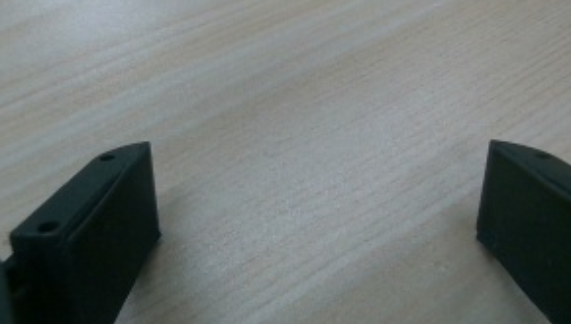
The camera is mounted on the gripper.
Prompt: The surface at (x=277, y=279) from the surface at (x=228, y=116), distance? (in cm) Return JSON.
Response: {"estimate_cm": 5}

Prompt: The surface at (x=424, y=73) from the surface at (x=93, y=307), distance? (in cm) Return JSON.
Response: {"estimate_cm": 11}

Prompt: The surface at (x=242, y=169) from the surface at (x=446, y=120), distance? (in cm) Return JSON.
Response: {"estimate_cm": 6}

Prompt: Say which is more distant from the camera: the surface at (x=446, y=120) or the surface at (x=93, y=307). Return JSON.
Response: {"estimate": "surface at (x=446, y=120)"}

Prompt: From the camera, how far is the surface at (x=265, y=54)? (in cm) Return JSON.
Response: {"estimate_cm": 13}

